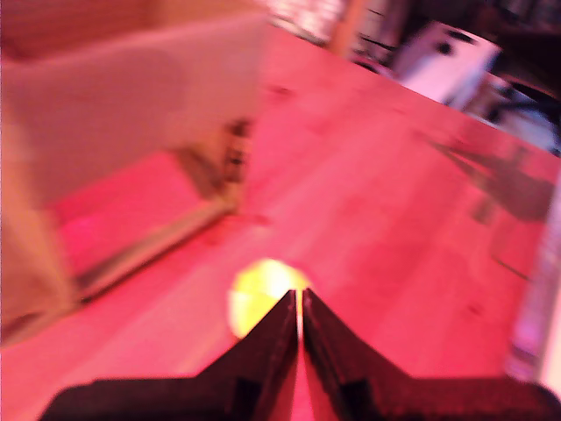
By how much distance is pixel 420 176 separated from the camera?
0.405 m

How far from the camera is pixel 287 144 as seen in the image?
1.332ft

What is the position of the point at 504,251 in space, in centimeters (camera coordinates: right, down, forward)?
(19.8, 3.3, 35.5)

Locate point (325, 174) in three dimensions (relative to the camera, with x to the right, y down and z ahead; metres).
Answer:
(0.041, -0.038, 0.383)

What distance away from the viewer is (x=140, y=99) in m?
0.207

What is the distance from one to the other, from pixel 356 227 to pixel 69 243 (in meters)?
0.223

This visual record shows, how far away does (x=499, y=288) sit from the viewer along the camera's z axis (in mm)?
325

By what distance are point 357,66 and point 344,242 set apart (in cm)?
32.0

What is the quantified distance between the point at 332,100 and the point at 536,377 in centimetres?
34.2

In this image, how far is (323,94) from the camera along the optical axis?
48.3cm

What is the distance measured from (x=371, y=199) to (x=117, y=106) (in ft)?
0.793

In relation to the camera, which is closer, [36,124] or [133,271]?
[36,124]

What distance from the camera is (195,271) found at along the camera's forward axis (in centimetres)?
28.7

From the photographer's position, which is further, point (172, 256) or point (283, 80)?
point (283, 80)

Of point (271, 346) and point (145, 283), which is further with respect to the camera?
point (145, 283)

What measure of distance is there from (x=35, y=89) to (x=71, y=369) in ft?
0.517

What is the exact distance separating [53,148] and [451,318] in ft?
0.923

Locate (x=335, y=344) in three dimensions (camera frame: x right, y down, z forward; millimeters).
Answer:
(12, 30, 90)

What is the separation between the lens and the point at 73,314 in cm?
25.2

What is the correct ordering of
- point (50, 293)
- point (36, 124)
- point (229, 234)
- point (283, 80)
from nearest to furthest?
point (36, 124) < point (50, 293) < point (229, 234) < point (283, 80)

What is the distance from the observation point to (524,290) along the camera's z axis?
0.328 m

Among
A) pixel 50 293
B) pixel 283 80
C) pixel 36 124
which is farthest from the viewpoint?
pixel 283 80

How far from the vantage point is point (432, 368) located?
269 mm
